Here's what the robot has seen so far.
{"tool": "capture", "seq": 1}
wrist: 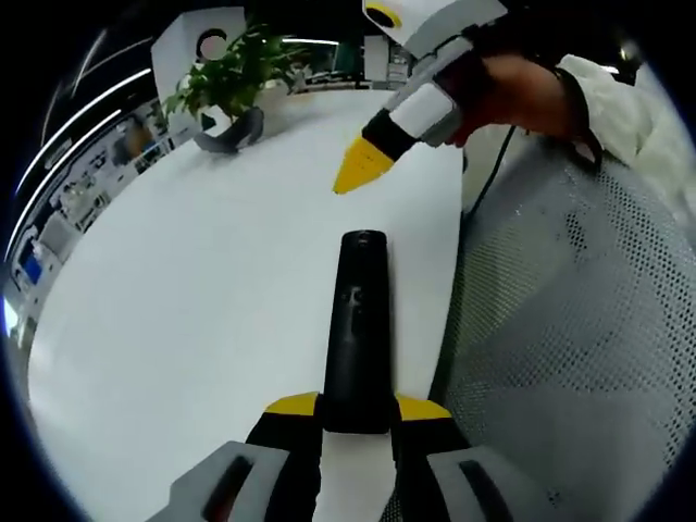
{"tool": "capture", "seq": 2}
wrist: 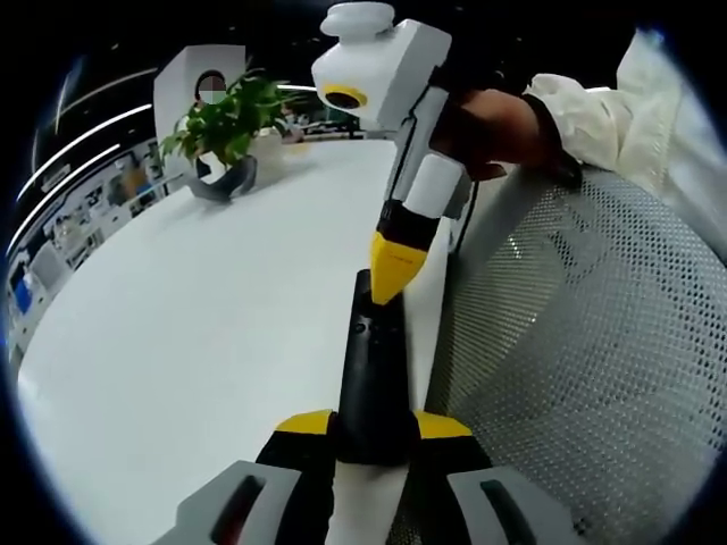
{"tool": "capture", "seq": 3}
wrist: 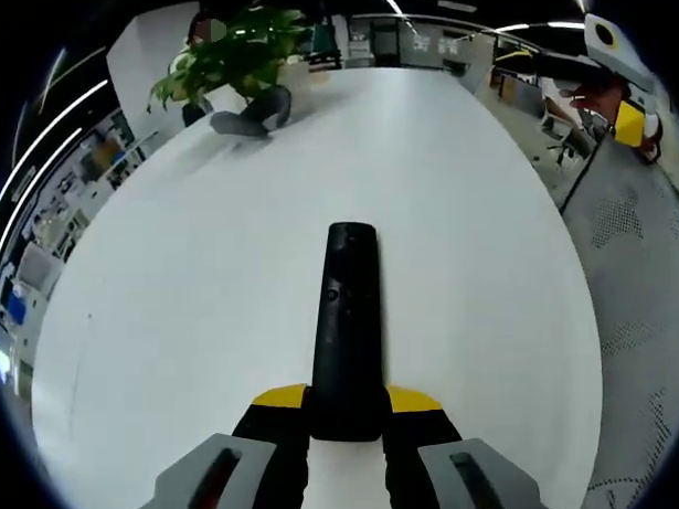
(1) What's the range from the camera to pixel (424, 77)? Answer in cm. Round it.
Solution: Estimated at 67 cm.
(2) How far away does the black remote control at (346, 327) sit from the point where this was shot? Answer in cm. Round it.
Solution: Maybe 12 cm.
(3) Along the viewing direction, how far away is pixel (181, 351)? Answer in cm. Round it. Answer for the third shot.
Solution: Maybe 15 cm.
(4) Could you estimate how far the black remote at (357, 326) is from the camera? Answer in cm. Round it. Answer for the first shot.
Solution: It's 12 cm away.
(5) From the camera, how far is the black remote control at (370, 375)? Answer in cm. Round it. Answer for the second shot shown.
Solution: Close to 13 cm.
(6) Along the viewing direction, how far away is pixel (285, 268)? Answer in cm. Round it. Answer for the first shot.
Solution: Maybe 19 cm.
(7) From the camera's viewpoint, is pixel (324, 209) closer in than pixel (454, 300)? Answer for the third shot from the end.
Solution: No.
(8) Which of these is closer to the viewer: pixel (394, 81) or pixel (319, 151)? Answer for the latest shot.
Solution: That's pixel (319, 151).
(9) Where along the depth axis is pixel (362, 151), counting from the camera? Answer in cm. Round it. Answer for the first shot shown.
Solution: Somewhere near 12 cm.
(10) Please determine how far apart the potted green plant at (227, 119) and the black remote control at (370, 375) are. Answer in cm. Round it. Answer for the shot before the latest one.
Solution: Around 59 cm, point to point.
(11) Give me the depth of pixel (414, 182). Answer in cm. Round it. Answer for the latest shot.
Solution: Depth: 23 cm.
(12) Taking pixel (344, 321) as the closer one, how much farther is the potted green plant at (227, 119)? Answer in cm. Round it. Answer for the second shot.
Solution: The gap is 18 cm.
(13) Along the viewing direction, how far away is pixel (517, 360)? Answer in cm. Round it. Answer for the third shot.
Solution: Close to 11 cm.
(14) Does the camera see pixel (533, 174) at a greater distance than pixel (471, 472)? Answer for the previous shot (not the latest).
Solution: Yes.
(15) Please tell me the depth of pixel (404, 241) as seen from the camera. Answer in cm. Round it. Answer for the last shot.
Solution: I'd estimate 19 cm.
